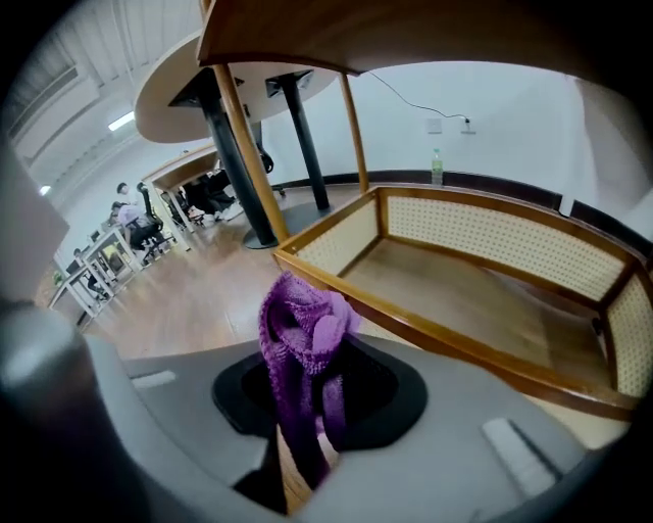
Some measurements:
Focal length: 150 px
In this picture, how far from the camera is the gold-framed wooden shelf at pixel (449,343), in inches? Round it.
3
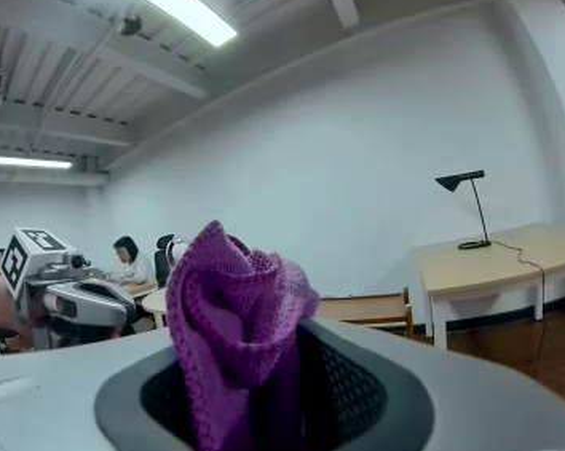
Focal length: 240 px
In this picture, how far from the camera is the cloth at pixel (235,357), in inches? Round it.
3
